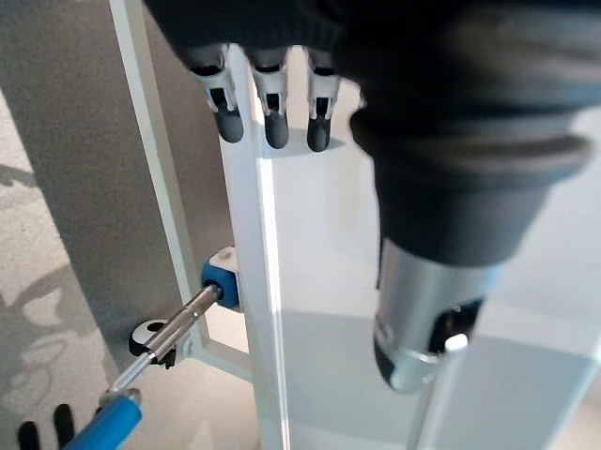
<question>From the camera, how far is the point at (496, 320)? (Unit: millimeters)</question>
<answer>195mm</answer>
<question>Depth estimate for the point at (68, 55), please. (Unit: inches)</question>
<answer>16.4in</answer>
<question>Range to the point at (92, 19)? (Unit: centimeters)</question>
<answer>42.8cm</answer>
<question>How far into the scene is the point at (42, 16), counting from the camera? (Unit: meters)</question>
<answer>0.380m</answer>
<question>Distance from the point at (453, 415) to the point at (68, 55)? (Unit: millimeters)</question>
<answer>638mm</answer>
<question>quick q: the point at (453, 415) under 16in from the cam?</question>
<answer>yes</answer>
